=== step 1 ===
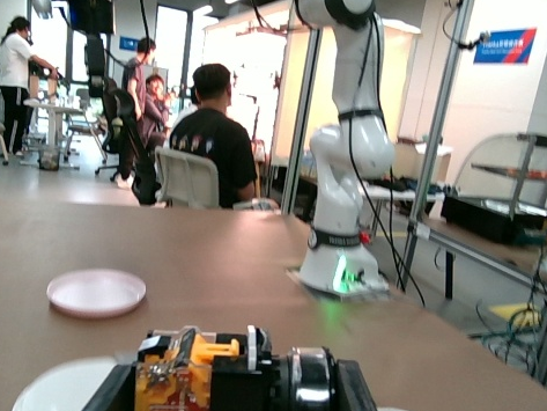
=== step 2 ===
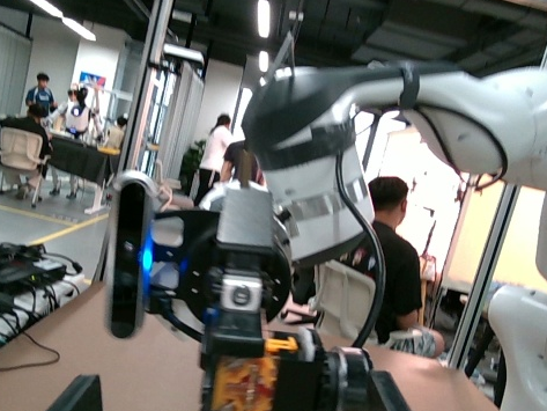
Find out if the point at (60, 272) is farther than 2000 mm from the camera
nope
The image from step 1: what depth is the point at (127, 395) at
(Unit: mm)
144 mm
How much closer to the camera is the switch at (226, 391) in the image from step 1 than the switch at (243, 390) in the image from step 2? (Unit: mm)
42 mm
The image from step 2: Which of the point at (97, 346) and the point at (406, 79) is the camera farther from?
the point at (97, 346)
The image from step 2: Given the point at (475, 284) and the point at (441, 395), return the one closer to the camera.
the point at (441, 395)
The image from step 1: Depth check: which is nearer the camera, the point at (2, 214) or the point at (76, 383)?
the point at (76, 383)
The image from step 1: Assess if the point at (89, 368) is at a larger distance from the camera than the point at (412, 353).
nope
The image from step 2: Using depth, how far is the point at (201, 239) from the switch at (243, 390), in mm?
106 mm
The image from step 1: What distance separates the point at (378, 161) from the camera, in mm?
991 mm
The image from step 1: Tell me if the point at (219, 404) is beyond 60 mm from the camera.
yep
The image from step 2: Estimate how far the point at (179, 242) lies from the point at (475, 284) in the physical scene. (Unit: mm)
1513 mm
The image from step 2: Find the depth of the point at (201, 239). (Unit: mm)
266 mm
